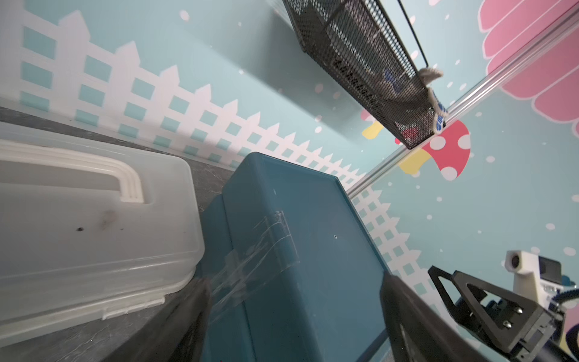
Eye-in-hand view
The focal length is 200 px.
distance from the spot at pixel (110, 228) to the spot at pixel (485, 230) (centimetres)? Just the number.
83.1
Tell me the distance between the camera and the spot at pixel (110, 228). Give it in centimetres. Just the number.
17.7
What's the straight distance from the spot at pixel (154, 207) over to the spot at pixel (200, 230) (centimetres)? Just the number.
5.3
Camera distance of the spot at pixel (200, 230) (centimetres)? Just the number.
23.5
